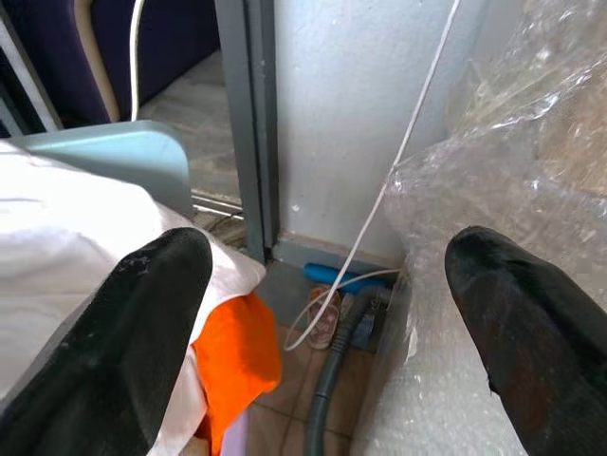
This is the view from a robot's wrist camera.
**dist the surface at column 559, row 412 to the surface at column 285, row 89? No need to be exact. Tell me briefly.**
Close to 76 centimeters.

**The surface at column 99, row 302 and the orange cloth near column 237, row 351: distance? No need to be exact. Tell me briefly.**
Roughly 20 centimeters in a straight line.

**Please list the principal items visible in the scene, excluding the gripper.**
White fabric, orange fabric, clear plastic wrapping, white cord, dark ribbed hose, footwear, tiled floor

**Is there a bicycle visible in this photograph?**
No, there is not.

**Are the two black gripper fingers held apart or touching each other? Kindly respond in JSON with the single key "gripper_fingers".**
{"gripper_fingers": "apart"}

